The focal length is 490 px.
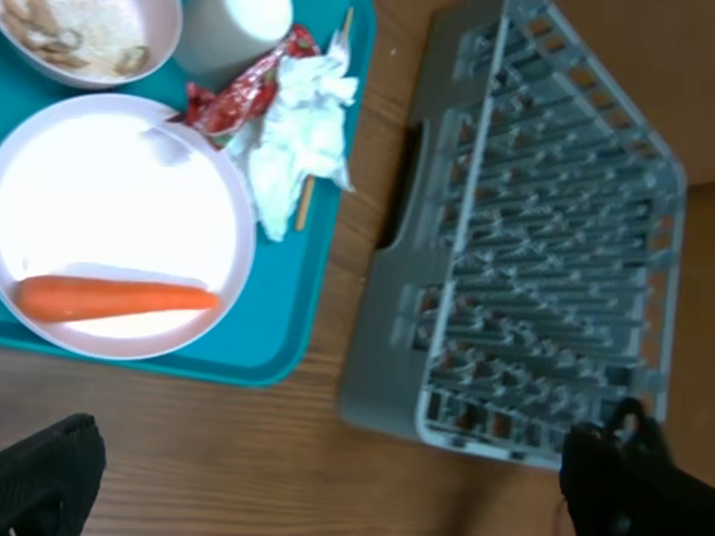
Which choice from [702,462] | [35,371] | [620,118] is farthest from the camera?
[702,462]

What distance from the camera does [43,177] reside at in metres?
0.310

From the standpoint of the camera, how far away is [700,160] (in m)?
0.903

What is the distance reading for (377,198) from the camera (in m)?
0.511

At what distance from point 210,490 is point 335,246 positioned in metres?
0.241

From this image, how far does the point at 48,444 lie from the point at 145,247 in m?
0.302

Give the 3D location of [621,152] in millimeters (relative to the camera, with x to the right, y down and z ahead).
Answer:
(400, -175, 750)

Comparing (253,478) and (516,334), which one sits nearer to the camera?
(253,478)

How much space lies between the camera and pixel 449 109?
50.5 cm

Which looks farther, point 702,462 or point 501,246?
point 702,462

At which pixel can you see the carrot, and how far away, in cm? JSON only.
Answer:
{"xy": [118, 298], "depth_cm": 31.5}

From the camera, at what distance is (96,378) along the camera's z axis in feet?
1.096

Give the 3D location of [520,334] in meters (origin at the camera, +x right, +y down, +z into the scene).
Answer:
(0.199, 0.081, 0.603)

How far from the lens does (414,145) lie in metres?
0.536

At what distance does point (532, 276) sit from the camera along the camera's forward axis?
0.655m

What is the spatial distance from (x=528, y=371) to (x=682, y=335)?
509 mm

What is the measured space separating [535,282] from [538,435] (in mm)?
200

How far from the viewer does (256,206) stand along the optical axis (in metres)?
0.397
